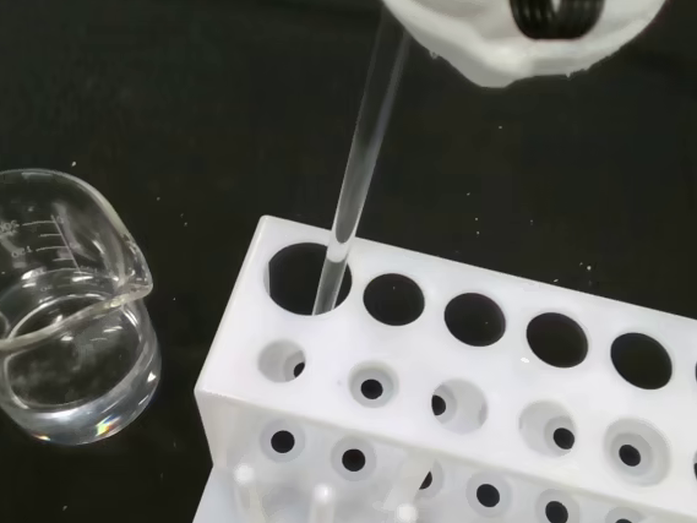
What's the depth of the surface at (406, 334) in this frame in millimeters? 250
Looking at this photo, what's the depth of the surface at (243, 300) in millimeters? 253
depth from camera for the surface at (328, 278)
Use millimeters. 253
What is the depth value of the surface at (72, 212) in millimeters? 268
